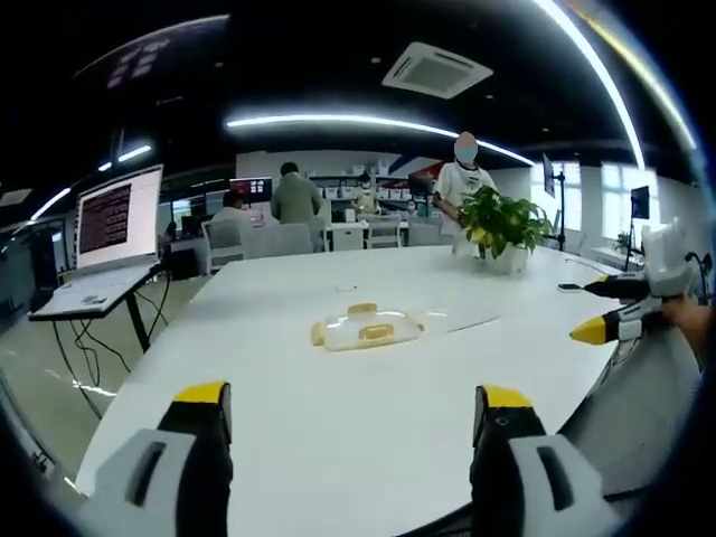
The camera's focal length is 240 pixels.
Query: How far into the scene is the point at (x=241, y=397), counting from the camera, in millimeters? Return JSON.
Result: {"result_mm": 256}
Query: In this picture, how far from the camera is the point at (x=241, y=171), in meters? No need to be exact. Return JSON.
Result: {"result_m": 4.90}
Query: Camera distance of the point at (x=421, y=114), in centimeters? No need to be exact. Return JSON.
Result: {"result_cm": 346}
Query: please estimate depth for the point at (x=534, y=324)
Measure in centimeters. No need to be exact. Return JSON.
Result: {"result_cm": 40}
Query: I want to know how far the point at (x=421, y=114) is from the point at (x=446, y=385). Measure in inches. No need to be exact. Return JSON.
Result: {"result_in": 181}
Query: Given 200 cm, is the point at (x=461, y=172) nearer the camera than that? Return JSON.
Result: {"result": true}
